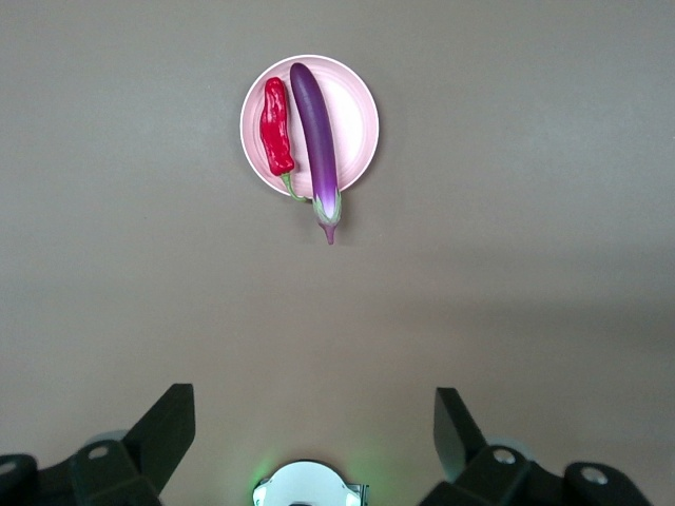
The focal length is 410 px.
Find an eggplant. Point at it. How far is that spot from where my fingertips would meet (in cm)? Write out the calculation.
Where the fingertips would meet: pixel (315, 412), depth ≈ 16.4 cm
Eggplant: pixel (308, 95), depth ≈ 54.5 cm
Ahead = object depth − fingertip depth = 54.5 − 16.4 = 38.1 cm
Right of the fingertips ≈ -3.3 cm
Down from the fingertips ≈ -27.9 cm
Total distance = √(ahead² + right² + down²) = √(38.1² + (-3.3)² + (-27.9)²) = 47.3 cm
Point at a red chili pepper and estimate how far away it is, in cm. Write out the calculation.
Pixel: (275, 113)
Edges: (266, 80), (286, 189)
Apparent size = √((286 − 266)² + (189 − 80)²) = 111 px
Physical size ≈ 15.2 cm
Distance = focal length × physical size / apparent size = 410 × 15.2 / 111 = 56.1 cm
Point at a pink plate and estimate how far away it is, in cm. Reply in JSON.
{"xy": [352, 111], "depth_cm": 59.2}
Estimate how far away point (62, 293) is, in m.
0.67
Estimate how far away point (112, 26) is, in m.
0.59
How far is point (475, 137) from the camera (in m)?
0.60
